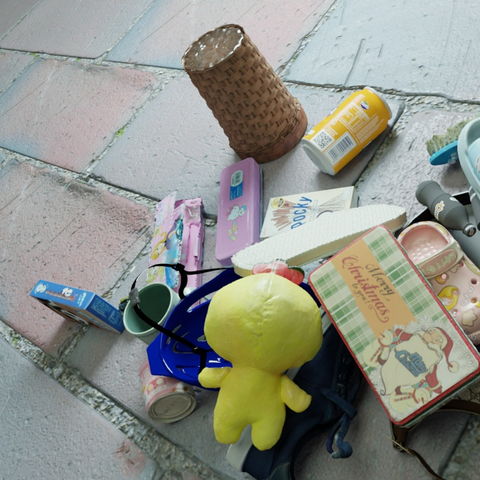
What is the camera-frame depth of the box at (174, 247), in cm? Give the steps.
Opposite edges: (187, 199), (174, 289)
Physical size parallel to the image plane ≈ 14.9 cm
Apparent size = √((187 − 174)² + (289 − 199)²) = 91 px
Focal length ≈ 610 px
Distance from the camera = focal length × physical size ÷ apparent size = 610 × 14.9 ÷ 91 = 99.9 cm
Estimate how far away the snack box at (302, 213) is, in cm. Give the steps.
Opposite edges: (261, 230), (357, 196)
Physical size parallel to the image plane ≈ 16.1 cm
Apparent size = √((357 − 261)² + (230 − 196)²) = 102 px
Distance from the camera = focal length × physical size ÷ apparent size = 610 × 16.1 ÷ 102 = 96.3 cm
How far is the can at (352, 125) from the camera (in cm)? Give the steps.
Opposite edges: (312, 162), (383, 98)
Physical size parallel to the image plane ≈ 15.6 cm
Apparent size = √((383 − 312)² + (162 − 98)²) = 96 px
Distance from the camera = focal length × physical size ÷ apparent size = 610 × 15.6 ÷ 96 = 99.1 cm
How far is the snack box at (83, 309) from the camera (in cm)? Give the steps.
Opposite edges: (29, 293), (122, 317)
Physical size parallel to the image plane ≈ 15.7 cm
Apparent size = √((122 − 29)² + (317 − 293)²) = 96 px
Distance from the camera = focal length × physical size ÷ apparent size = 610 × 15.7 ÷ 96 = 99.8 cm
